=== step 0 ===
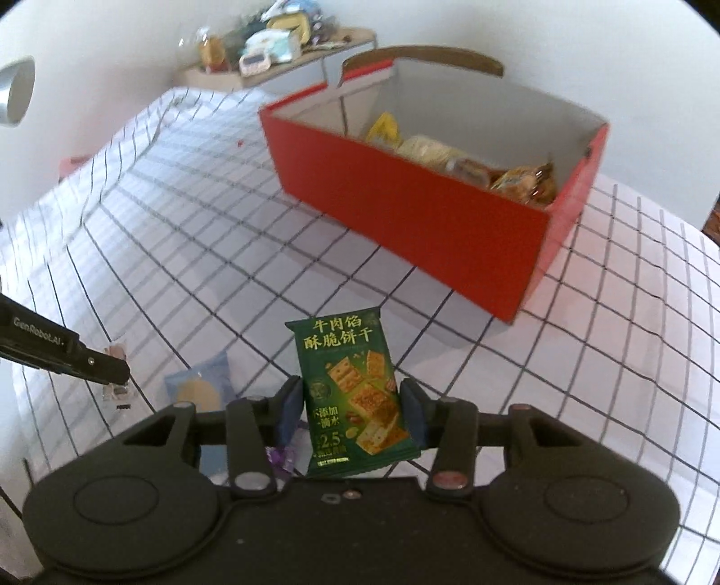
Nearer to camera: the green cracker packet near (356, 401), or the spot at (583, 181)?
the green cracker packet near (356, 401)
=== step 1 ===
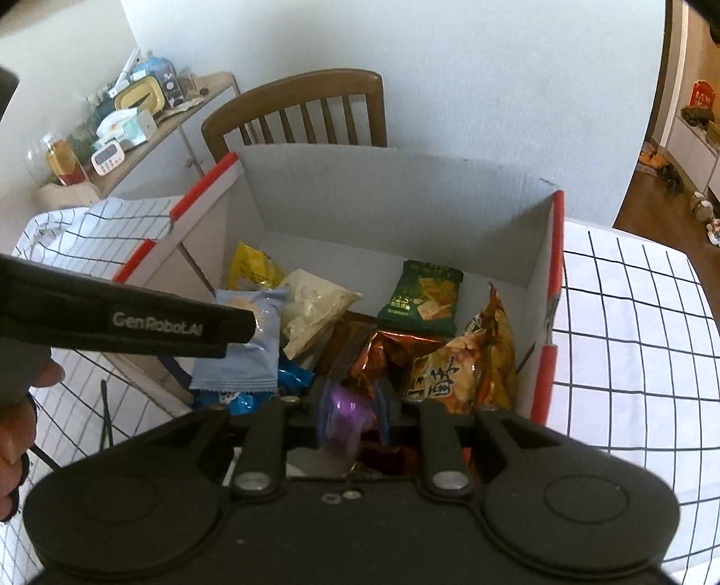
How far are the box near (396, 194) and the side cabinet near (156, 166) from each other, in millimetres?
670 millimetres
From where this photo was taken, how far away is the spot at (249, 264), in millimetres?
270 millimetres
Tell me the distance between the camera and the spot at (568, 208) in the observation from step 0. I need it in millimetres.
192 millimetres
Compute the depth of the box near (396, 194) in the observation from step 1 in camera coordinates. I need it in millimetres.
249 millimetres
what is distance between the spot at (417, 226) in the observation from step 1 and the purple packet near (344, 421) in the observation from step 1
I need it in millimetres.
181 millimetres
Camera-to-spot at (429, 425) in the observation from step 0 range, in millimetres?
91 millimetres
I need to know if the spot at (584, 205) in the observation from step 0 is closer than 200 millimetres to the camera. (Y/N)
N
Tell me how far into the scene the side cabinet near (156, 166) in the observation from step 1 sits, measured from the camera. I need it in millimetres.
636 millimetres
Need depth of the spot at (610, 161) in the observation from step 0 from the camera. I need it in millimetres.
749 millimetres
